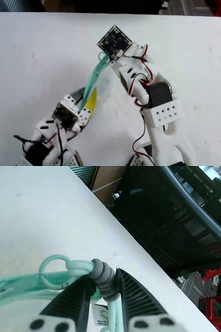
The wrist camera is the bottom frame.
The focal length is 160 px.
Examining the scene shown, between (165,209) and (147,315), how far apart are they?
0.48 metres

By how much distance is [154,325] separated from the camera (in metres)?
0.07

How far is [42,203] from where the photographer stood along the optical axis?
40.9 centimetres

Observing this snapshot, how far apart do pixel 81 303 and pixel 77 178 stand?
1.697 feet

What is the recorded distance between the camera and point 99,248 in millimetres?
421

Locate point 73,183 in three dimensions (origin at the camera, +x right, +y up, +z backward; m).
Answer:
(-0.130, 0.211, -0.500)

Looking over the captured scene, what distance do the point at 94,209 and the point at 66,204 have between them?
8.6 cm

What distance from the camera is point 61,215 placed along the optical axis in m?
0.42

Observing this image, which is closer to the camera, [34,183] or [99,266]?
[99,266]

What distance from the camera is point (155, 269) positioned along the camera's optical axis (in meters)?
0.48

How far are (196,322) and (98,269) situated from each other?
45.8cm

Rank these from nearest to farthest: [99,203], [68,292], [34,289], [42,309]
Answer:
[68,292] → [34,289] → [42,309] → [99,203]

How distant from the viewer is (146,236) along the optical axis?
2.064ft

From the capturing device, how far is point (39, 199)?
0.41 metres

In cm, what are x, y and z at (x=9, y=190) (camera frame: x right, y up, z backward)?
(-25.6, 14.4, -38.3)

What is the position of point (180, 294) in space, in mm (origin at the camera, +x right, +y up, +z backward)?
(205, -137, -476)

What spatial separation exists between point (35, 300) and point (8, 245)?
0.410ft

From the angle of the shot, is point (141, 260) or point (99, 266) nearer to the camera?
point (99, 266)

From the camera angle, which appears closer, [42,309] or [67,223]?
[42,309]

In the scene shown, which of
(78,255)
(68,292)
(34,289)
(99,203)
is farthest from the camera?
(99,203)

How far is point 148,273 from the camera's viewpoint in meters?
0.46

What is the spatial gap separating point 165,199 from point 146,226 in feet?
0.43

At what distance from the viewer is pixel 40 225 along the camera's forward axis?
37.4 cm
